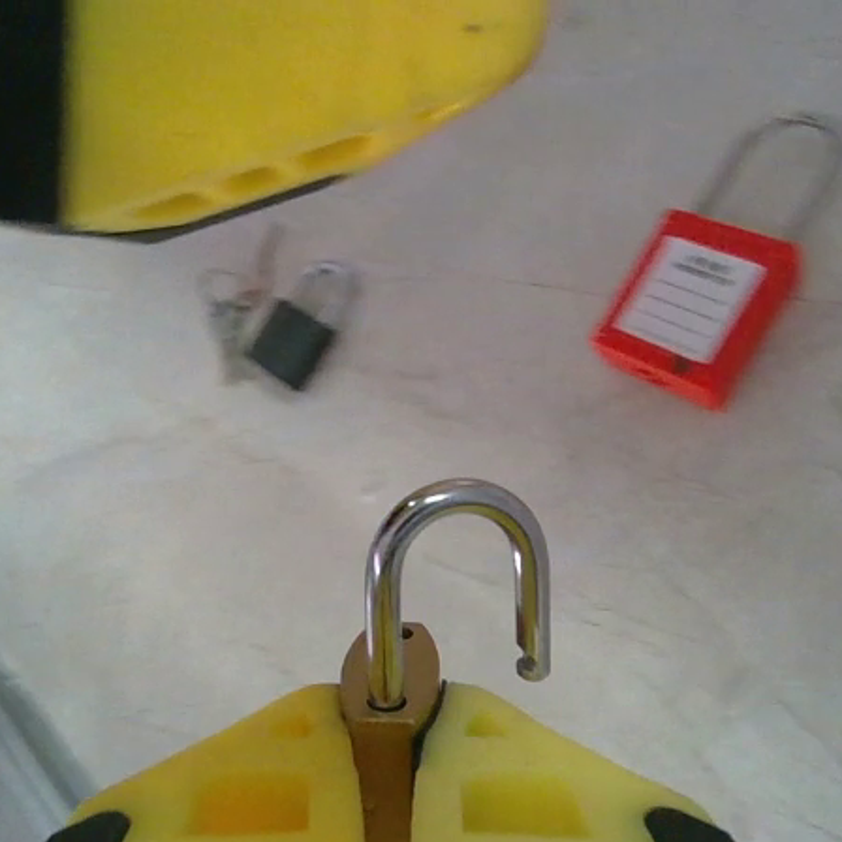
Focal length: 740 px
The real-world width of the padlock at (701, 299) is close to 39 mm.
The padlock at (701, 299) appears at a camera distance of 200 mm.
